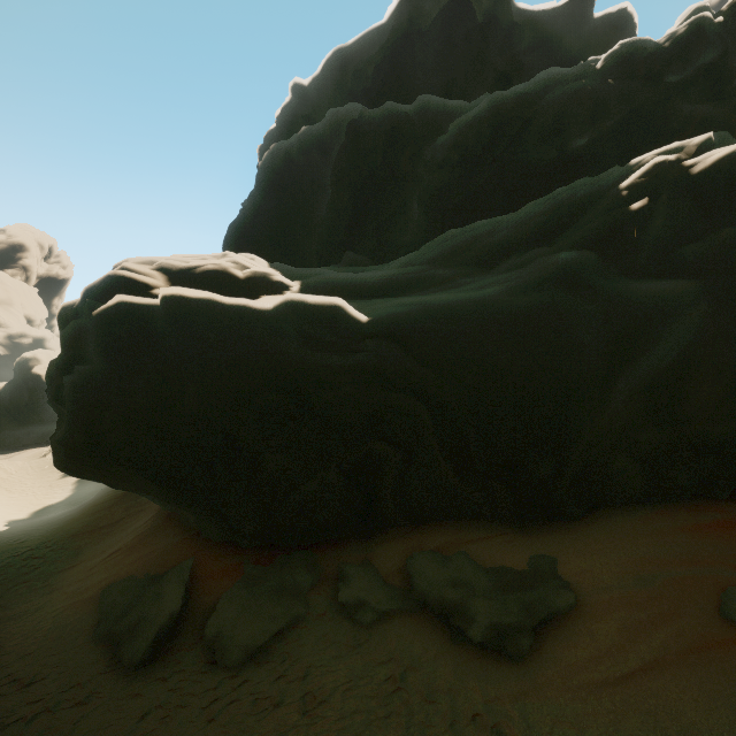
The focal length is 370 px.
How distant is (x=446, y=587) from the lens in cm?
844

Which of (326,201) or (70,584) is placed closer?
(70,584)

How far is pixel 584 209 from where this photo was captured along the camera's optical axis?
11656mm

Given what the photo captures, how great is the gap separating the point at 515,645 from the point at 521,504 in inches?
123

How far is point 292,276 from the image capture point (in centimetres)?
1383

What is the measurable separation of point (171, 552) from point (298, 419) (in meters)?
6.20

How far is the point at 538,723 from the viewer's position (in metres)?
5.98

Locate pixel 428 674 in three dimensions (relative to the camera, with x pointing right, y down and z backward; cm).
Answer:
(118, 597, -716)

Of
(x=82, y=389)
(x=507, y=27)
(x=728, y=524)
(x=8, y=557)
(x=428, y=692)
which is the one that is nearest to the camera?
(x=428, y=692)

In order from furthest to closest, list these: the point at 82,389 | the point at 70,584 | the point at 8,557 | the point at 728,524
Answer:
the point at 8,557
the point at 70,584
the point at 82,389
the point at 728,524

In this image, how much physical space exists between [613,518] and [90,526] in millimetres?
19798

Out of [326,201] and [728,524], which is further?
[326,201]

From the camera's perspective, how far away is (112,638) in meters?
9.17

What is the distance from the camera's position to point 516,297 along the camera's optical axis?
8328mm

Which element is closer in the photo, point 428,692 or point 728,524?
point 428,692

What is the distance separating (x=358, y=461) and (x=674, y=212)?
38.6ft

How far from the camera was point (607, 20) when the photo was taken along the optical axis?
135ft

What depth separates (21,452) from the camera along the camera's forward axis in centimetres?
4053

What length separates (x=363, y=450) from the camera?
1077cm

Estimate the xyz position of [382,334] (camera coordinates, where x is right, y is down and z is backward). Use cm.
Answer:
(33, -79, -853)

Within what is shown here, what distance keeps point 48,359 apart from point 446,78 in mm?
58674

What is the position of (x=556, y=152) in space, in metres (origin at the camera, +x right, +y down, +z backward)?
(9.76, -11.19, -19.09)

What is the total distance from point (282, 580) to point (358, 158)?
80.9ft
